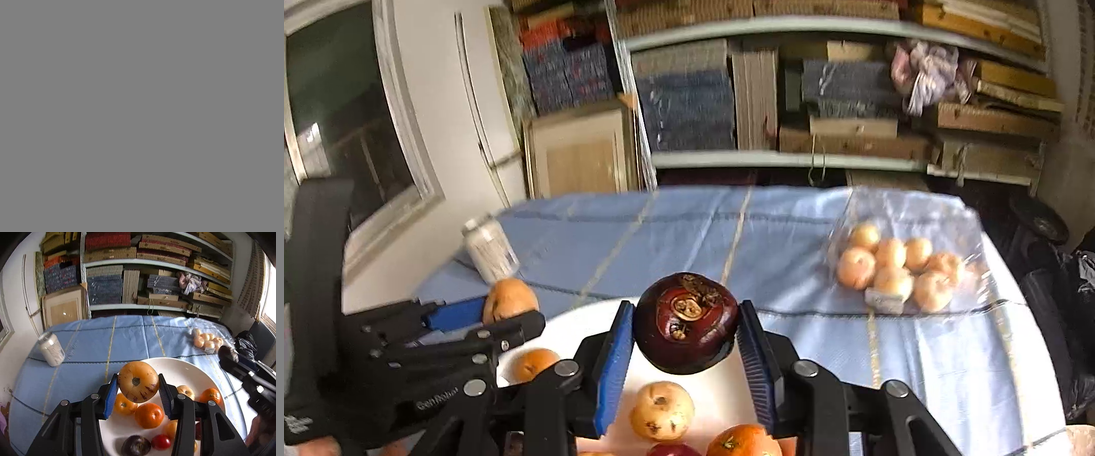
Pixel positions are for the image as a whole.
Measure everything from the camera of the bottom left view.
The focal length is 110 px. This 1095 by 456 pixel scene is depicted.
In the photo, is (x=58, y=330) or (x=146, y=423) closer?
(x=146, y=423)

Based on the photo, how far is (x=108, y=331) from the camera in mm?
375

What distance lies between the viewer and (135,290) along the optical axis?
41.25 inches

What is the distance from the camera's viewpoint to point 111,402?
83 mm

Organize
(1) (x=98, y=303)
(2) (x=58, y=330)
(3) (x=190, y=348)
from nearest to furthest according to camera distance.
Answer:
(3) (x=190, y=348), (2) (x=58, y=330), (1) (x=98, y=303)

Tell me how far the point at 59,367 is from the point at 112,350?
17.0 cm

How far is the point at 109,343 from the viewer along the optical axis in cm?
32.5

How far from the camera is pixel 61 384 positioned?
205 millimetres

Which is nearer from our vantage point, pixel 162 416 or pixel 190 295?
pixel 162 416

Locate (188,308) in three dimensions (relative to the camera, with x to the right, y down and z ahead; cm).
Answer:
(61.8, -50.2, 114.2)

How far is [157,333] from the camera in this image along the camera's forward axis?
375 millimetres

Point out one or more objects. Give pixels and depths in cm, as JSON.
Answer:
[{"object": "pale orange fruit", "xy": [138, 381], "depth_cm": 10.4}, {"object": "white jar", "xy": [51, 351], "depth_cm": 20.9}, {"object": "blue checked tablecloth", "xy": [103, 342], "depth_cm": 32.8}, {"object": "white plate", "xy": [188, 370], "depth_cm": 23.3}]

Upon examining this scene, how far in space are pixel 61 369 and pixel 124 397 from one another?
0.208m

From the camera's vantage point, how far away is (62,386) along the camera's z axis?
202mm

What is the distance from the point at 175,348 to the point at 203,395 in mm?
178

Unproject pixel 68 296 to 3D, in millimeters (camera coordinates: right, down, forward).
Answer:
(-740, -564, 846)

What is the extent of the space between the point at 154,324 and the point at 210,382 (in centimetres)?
29.4

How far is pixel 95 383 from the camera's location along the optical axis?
222 millimetres
